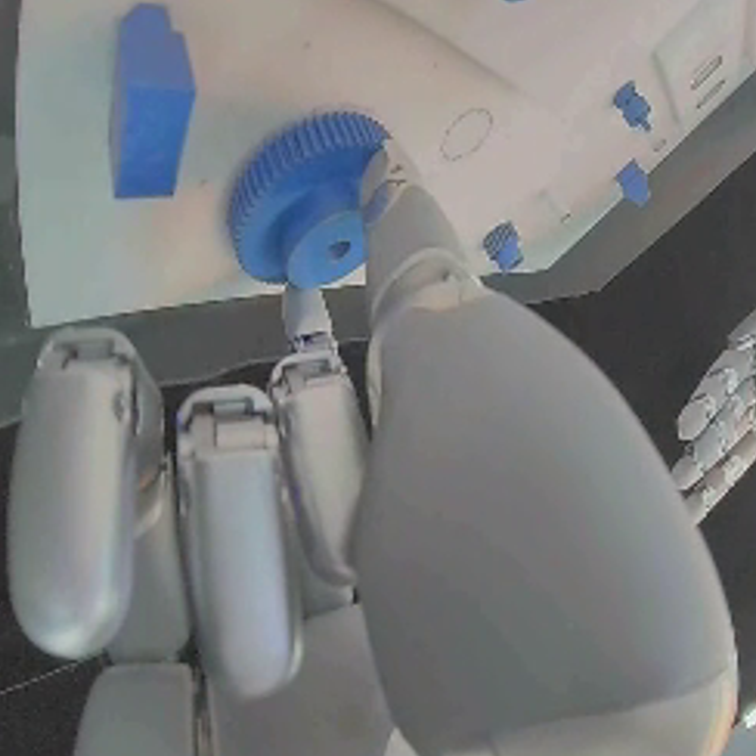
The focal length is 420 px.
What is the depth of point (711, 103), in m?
0.253
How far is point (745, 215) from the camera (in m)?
0.617
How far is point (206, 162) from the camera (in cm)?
10.5
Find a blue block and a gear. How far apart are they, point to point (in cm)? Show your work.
Blue block: pixel (150, 94), depth ≈ 5.6 cm
Gear: pixel (311, 193), depth ≈ 11.9 cm
Difference across the image ≈ 1.2 cm
Depth difference = 11.9 - 5.6 = 6.3 cm
Total distance = √(difference across the image² + depth difference²) = √(1.2² + 6.3²) = 6.4 cm
